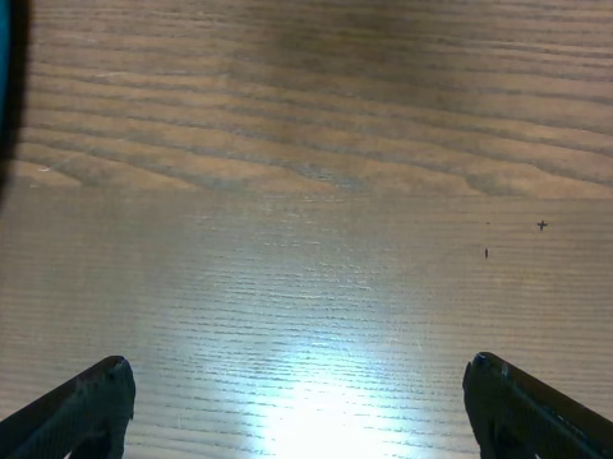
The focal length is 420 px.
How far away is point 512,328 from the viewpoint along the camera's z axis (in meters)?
0.26

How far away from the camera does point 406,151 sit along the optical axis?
0.26 meters

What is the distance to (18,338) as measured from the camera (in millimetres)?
265

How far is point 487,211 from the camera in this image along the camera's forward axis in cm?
25.7

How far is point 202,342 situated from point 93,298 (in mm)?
75

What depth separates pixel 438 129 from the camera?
25.4 centimetres

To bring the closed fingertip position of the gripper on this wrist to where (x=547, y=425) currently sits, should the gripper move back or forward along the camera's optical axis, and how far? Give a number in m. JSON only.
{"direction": "back", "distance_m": 0.029}

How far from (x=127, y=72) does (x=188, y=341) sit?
17.3 cm

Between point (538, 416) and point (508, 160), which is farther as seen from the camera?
point (508, 160)

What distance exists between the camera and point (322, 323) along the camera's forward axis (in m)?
0.26

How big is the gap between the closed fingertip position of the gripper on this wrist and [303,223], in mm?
168

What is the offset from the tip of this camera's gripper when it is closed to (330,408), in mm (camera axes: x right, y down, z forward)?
(17, 82, 172)

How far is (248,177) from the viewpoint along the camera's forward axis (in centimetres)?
25.7

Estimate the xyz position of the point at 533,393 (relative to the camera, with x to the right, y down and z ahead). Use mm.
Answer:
(39, 29, 72)

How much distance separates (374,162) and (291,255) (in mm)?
77

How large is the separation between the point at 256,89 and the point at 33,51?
140 millimetres

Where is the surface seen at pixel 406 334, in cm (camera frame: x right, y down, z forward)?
(6.3, 6.7, 26.3)

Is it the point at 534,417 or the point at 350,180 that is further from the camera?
the point at 350,180

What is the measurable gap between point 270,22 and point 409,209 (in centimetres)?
14.2

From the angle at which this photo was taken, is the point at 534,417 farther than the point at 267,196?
No

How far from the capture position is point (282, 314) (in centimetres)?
26.3

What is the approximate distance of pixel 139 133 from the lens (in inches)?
10.04

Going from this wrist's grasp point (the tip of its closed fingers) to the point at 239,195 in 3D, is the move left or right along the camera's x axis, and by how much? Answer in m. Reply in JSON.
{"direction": "left", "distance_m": 0.039}

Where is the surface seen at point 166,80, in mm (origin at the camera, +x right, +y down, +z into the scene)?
(-86, -91, 253)

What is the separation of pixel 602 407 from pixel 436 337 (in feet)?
0.38
